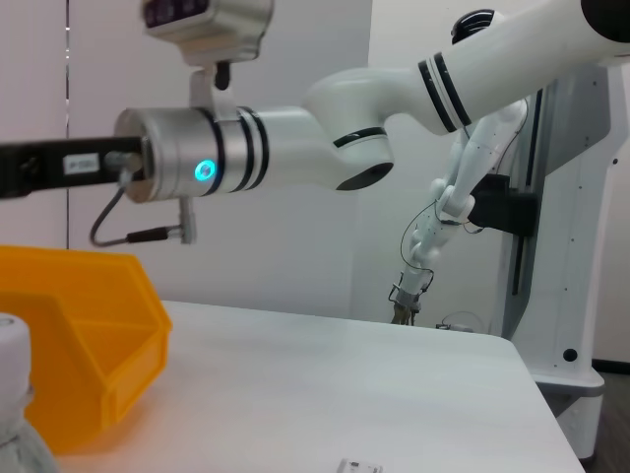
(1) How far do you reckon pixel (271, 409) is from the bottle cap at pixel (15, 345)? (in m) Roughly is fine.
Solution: 0.38 m
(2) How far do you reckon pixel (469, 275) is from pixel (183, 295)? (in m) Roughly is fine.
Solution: 1.75 m
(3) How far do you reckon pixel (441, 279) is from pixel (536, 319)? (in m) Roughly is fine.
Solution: 0.52 m
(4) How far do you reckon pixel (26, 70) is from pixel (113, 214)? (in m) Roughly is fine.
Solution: 0.21 m
